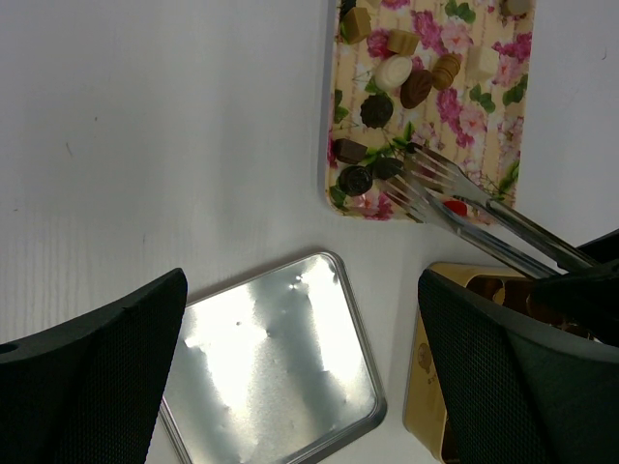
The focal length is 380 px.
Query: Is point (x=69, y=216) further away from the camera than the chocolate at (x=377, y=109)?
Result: no
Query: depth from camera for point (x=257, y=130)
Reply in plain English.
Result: Close to 12.3 in.
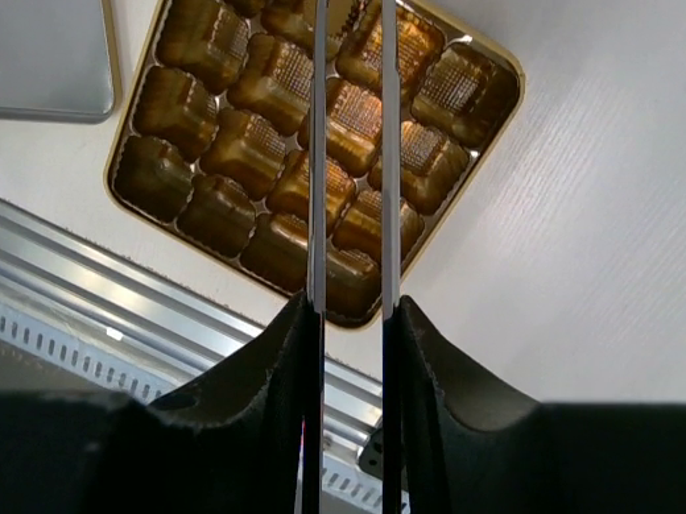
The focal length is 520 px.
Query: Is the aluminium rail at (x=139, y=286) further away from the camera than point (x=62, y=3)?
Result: yes
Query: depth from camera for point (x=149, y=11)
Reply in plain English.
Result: Close to 12.2 in.
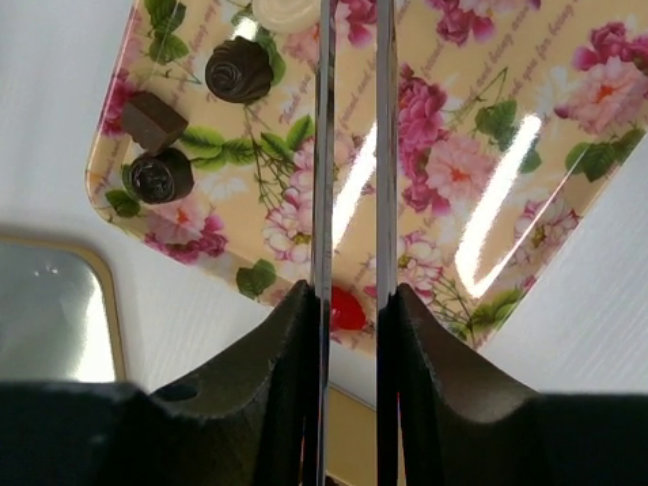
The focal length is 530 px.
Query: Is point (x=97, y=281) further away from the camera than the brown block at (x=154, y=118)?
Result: yes
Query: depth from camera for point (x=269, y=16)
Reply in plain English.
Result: Close to 8.7 in.
